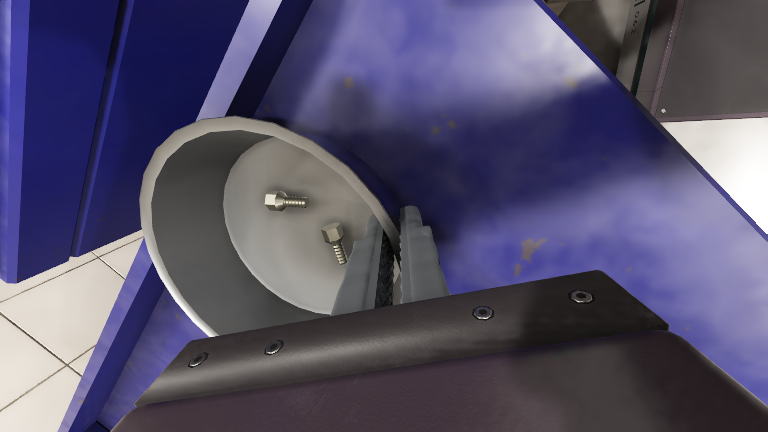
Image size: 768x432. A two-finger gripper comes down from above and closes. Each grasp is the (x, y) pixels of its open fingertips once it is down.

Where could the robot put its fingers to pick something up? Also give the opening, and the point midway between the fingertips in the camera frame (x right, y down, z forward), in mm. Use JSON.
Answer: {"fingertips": [[293, 176], [293, 221]], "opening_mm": 37, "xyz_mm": [-68, -12, 217]}

